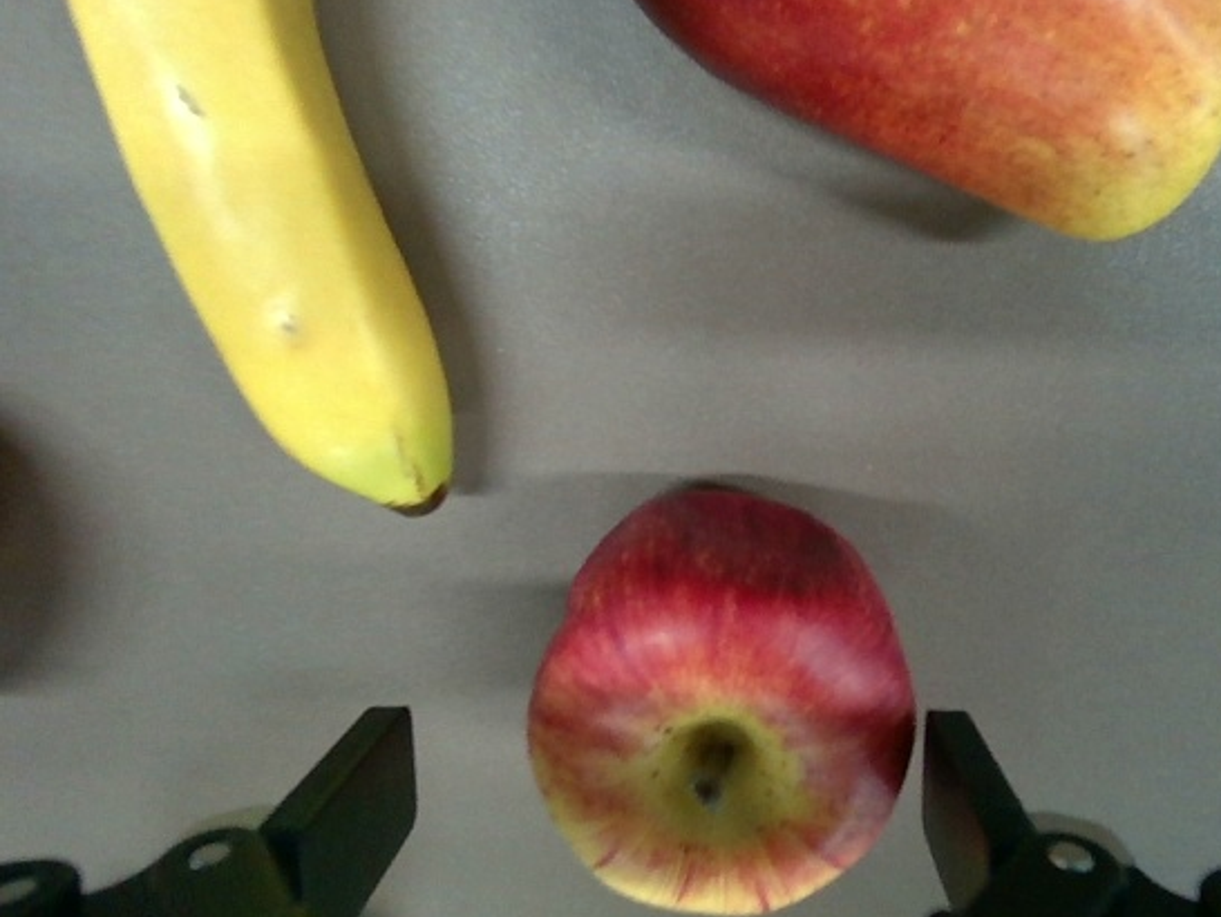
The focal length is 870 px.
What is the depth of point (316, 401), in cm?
15.7
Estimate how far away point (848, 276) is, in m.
0.181
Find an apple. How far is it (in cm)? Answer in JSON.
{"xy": [723, 710], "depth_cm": 13.5}
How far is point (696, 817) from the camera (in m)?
0.140
